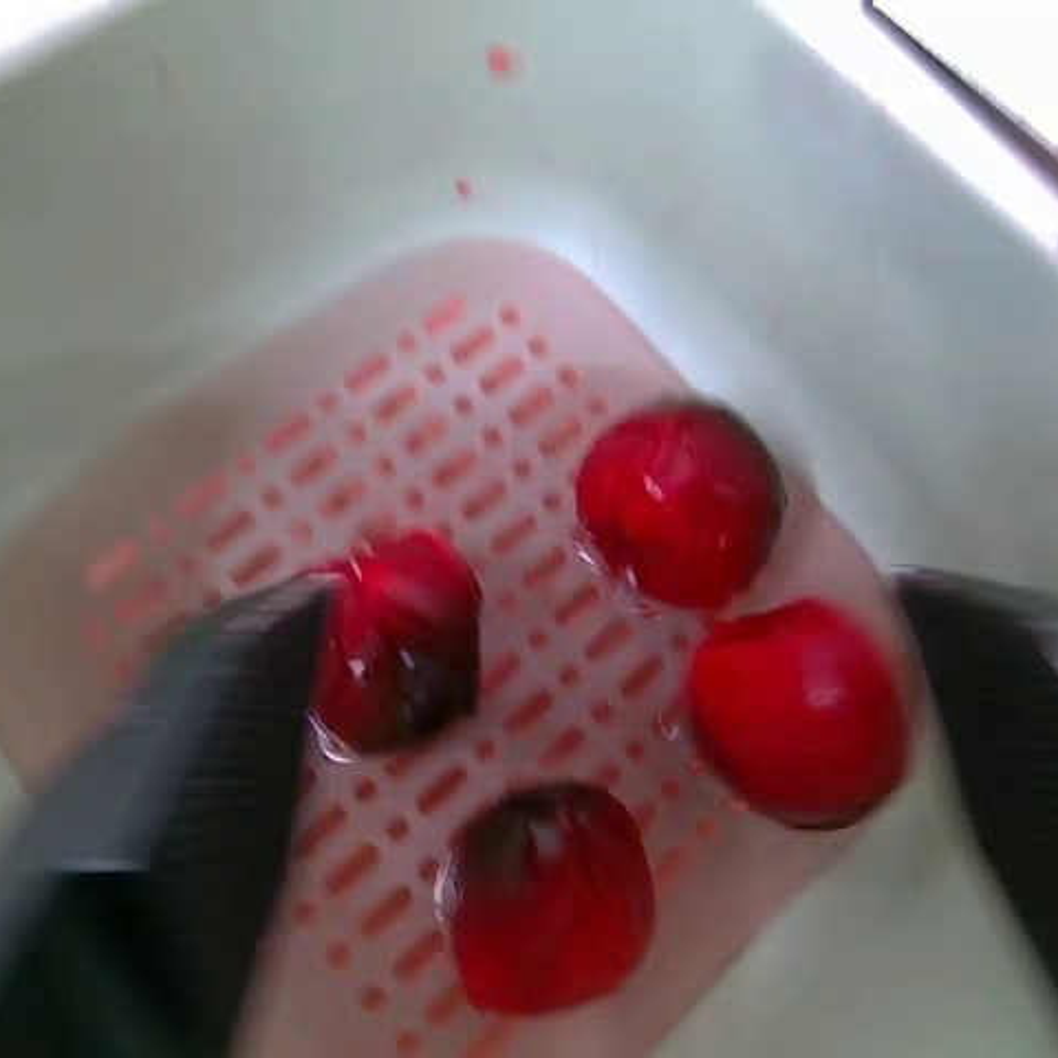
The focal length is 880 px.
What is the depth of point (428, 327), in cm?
14.8
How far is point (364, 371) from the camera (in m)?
0.146
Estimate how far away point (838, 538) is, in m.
0.134
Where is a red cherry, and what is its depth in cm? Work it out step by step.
Location: (549, 891)
Opposite edges: (519, 791), (577, 1004)
Size in pixels = sqrt((577 - 519)^2 + (1004 - 791)^2) = 221 px
True size ≈ 2.7 cm
Distance = focal length * true size / size in pixels = 880 * 2.7 / 221 = 10.8 cm
